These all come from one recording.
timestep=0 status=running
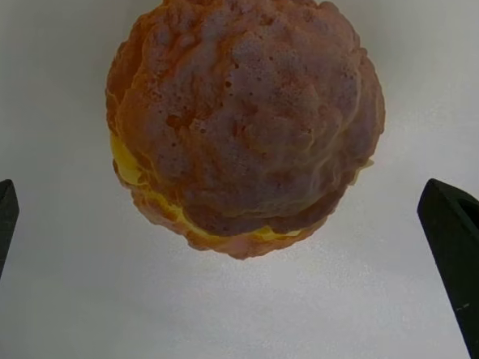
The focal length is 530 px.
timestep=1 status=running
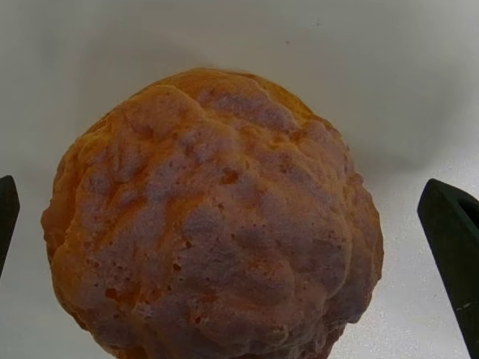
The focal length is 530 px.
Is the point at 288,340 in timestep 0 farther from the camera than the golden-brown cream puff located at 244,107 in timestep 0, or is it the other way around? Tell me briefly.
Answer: The point at 288,340 in timestep 0 lies farther out.
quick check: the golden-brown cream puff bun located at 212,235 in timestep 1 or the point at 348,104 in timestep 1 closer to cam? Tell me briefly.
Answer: I'd say the golden-brown cream puff bun located at 212,235 in timestep 1.
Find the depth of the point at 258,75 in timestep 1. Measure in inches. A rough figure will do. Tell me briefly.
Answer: Maybe 5 inches.
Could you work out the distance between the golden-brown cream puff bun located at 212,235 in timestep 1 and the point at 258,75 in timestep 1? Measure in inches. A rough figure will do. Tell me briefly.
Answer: I get 2 inches.
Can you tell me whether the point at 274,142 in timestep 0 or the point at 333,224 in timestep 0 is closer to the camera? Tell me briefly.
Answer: The point at 274,142 in timestep 0 is nearer.
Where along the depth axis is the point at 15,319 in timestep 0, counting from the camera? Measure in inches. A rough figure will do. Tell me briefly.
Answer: I'd say 8 inches.
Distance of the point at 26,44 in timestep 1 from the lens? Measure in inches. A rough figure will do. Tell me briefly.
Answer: Maybe 5 inches.
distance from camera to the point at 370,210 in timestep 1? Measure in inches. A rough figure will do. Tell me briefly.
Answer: The depth is 4 inches.
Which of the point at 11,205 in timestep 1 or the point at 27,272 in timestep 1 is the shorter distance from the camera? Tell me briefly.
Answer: The point at 11,205 in timestep 1 sits closer.
